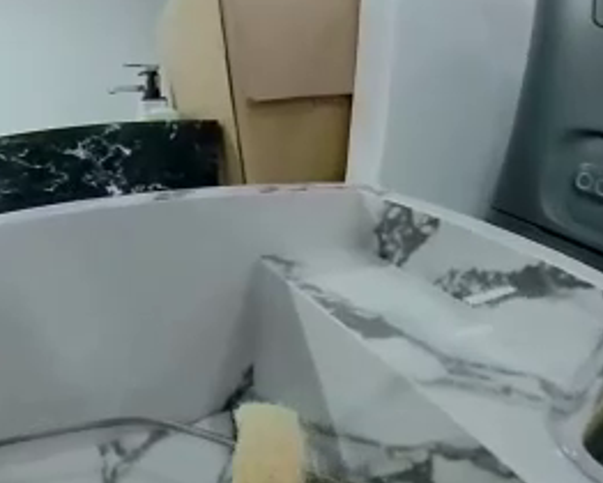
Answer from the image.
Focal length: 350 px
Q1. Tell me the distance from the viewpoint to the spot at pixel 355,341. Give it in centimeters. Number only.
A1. 14.6

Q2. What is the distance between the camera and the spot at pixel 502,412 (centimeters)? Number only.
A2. 10.5

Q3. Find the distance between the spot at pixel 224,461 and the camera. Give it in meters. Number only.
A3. 0.206

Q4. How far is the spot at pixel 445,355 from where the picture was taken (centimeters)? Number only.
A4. 13.6

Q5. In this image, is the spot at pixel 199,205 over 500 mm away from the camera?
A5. no

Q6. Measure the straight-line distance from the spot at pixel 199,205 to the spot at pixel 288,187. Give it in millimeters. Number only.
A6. 66

